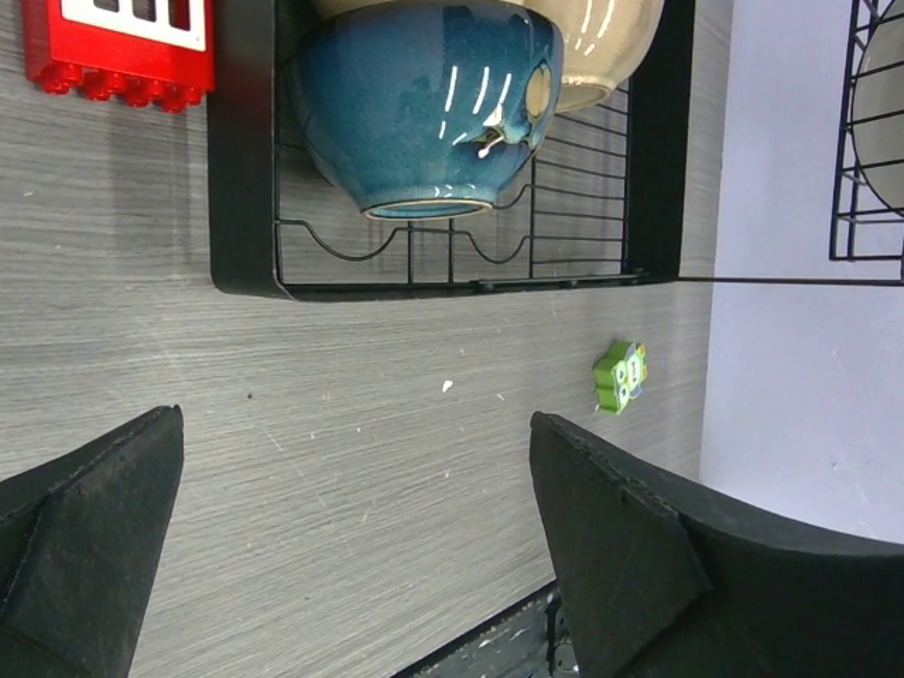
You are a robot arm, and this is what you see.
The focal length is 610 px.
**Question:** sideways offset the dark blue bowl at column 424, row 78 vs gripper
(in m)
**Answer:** 0.025 metres to the right, roughly.

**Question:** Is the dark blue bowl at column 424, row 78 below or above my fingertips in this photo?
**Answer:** The dark blue bowl at column 424, row 78 appears above the fingertips in the photo.

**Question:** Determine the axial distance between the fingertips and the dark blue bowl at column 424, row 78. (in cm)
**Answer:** About 13.6 centimetres.

